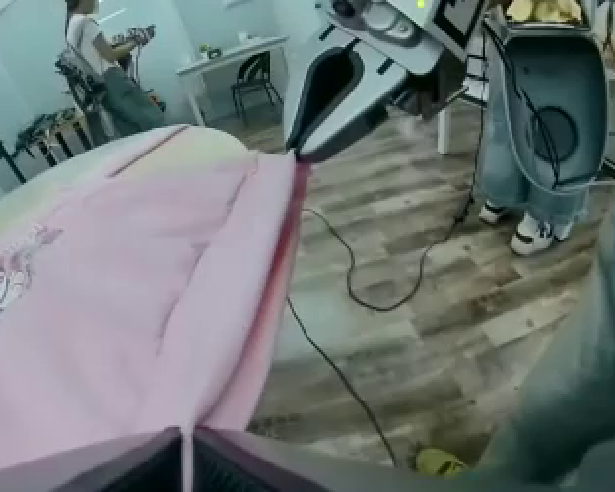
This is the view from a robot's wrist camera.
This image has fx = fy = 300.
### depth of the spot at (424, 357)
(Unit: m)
Somewhere near 0.947 m.

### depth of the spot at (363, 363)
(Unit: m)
Somewhere near 0.942 m.

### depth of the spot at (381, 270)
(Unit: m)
Somewhere near 1.244 m.

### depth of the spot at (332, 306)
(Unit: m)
Somewhere near 1.124 m.

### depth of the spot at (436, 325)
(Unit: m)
Somewhere near 1.036 m.

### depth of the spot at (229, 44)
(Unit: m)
Somewhere near 3.044 m.

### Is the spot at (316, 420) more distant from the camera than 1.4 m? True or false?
False

